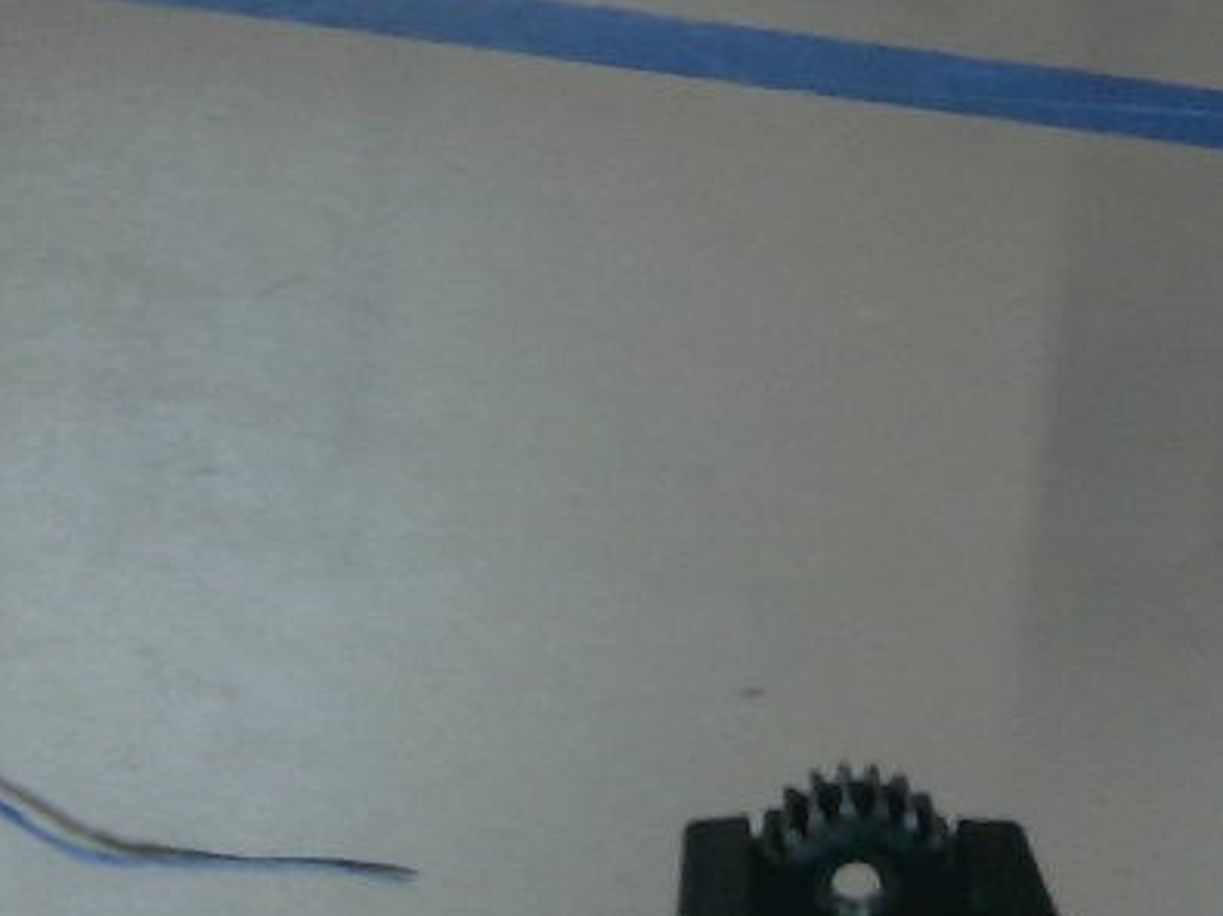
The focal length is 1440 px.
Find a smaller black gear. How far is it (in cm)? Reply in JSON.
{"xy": [853, 911], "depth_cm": 14.1}
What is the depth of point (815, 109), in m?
0.247
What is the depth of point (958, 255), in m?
0.248
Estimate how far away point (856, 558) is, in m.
0.252
